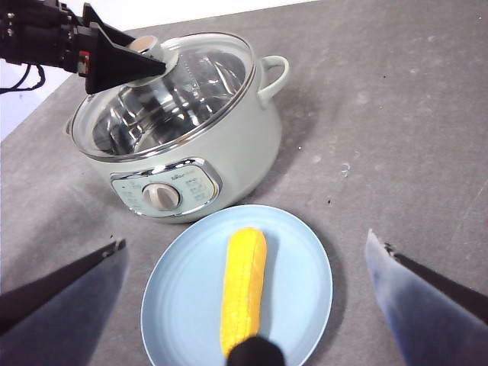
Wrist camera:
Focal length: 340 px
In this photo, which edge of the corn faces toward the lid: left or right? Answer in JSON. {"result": "left"}
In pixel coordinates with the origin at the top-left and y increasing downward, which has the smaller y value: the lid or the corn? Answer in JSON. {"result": "the lid"}
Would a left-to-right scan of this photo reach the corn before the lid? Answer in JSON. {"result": "no"}
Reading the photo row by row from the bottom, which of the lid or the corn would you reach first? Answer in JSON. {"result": "the corn"}
